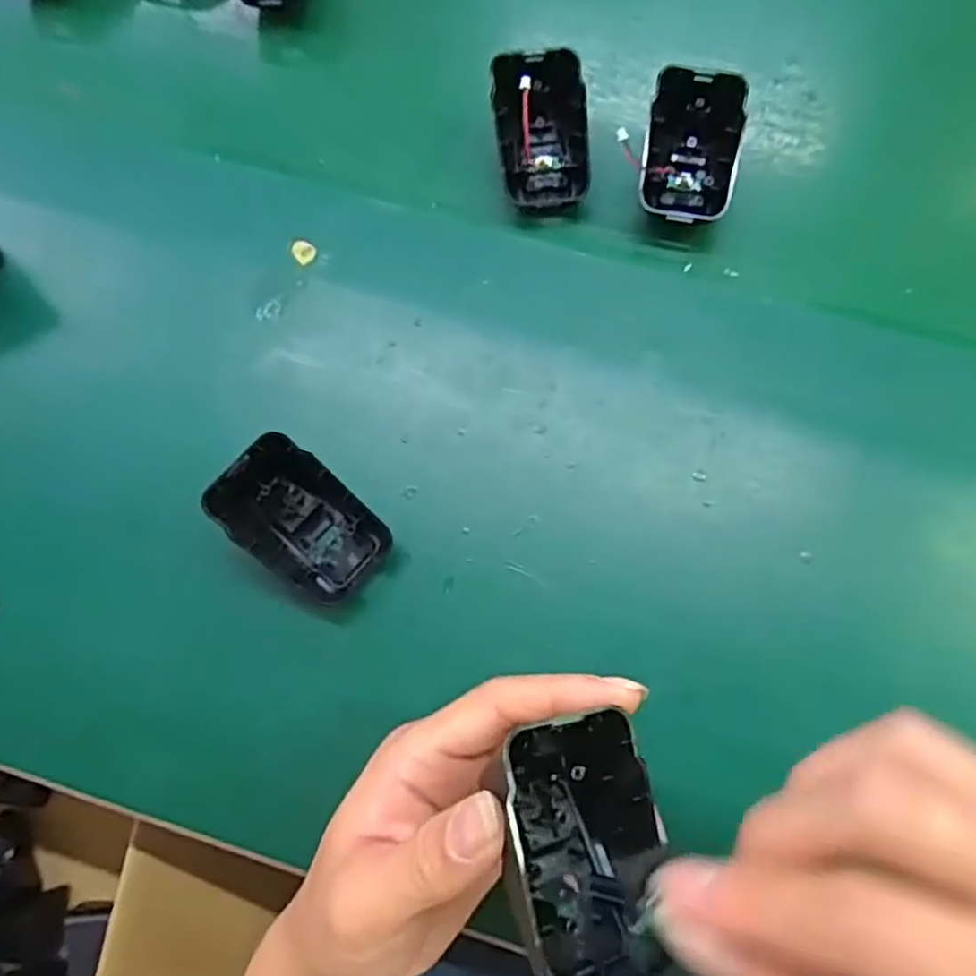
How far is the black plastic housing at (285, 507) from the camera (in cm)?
29.5
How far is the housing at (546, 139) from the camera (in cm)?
34.7
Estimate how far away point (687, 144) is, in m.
0.330
